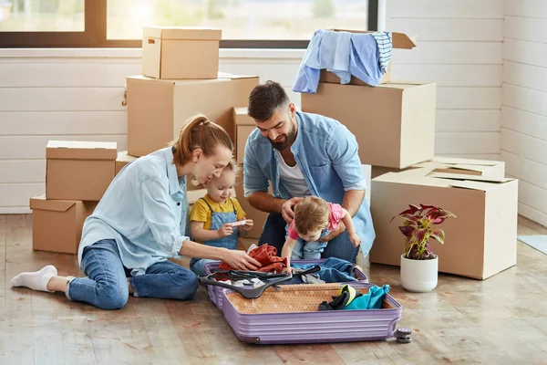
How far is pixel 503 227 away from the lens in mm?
5442

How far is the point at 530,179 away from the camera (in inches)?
283

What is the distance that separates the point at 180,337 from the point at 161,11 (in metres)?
3.36

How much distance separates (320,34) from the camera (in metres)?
6.06

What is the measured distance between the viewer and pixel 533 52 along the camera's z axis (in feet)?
23.1

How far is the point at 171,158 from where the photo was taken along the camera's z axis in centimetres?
492

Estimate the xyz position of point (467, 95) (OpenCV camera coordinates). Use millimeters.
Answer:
(1155, -519, 7607)

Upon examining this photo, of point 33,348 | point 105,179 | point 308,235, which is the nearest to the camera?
point 33,348

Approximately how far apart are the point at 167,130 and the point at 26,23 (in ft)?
5.08

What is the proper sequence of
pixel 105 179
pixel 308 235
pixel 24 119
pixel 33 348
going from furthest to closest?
pixel 24 119
pixel 105 179
pixel 308 235
pixel 33 348

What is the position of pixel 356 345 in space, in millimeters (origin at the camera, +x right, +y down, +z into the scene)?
(274, 534, 4190)

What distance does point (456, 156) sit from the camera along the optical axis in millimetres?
7681

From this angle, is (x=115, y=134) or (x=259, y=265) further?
(x=115, y=134)

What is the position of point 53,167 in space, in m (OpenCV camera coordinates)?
(-1.02, -0.07, 5.90)

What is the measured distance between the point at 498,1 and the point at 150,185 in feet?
11.1

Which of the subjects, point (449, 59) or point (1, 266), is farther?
point (449, 59)

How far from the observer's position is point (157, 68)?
19.9ft

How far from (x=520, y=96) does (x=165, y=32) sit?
233 cm

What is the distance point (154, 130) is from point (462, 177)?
58.4 inches

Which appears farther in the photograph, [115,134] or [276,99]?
[115,134]

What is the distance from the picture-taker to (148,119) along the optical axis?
6.13 m

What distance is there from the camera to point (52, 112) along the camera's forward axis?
7098mm

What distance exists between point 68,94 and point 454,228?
267cm
